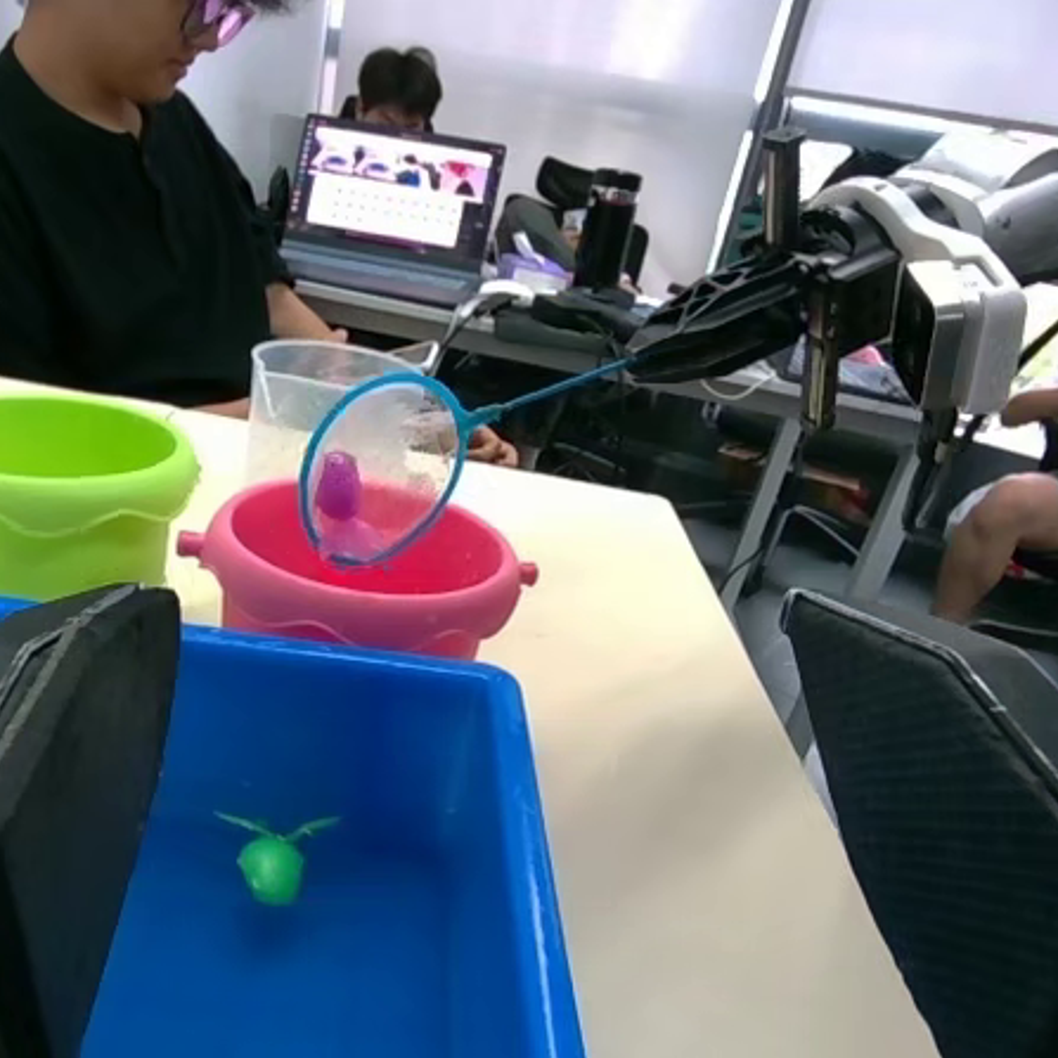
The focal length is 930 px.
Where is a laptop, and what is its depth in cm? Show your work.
Location: (394, 209)
Endpoints: (294, 193), (490, 229)
Size in the image = √((490 − 294)² + (229 − 193)²) = 199 px
Real size ≈ 30.0 cm
Distance from the camera = focal length × real size ÷ size in the image = 930 × 30.0 ÷ 199 = 140.2 cm
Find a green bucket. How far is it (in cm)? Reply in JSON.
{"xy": [36, 495], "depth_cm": 32.6}
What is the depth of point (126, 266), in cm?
89.2
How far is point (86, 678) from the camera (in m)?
0.069
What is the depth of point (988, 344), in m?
0.279
